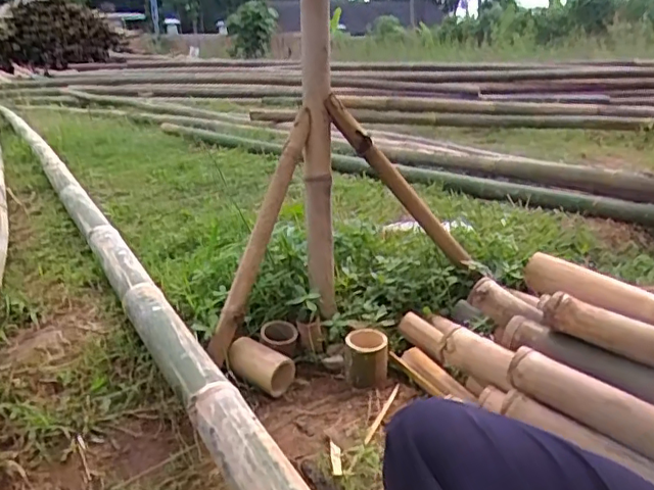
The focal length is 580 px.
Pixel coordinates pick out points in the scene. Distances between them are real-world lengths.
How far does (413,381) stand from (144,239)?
82.4 centimetres

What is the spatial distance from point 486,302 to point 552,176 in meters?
1.105

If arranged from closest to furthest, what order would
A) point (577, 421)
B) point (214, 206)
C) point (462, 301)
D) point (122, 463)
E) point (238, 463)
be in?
point (238, 463) → point (577, 421) → point (122, 463) → point (462, 301) → point (214, 206)

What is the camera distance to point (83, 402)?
1.041m

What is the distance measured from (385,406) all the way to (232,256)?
460mm

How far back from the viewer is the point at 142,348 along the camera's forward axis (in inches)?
45.22

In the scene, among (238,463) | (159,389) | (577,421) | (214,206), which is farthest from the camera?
(214,206)

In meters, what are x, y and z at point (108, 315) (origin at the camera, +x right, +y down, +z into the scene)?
(-0.466, 0.152, 1.245)

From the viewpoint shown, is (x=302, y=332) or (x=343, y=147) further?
(x=343, y=147)

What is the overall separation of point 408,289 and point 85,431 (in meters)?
0.699

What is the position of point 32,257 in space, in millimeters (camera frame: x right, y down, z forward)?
(-774, 34, 1531)

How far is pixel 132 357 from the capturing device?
1.141m

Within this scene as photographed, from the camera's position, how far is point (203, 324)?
1.128m

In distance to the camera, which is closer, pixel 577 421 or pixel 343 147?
pixel 577 421

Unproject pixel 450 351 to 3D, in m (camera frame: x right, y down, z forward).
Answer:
(0.218, 0.189, 1.034)

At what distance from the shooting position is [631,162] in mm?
2555

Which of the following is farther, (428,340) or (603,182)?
(603,182)

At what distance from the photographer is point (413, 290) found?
4.256 ft

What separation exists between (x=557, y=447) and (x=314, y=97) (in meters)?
0.778

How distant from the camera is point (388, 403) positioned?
3.585ft

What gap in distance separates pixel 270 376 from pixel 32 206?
1.235 m

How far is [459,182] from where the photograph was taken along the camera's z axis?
6.563ft

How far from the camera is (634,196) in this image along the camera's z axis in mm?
1821
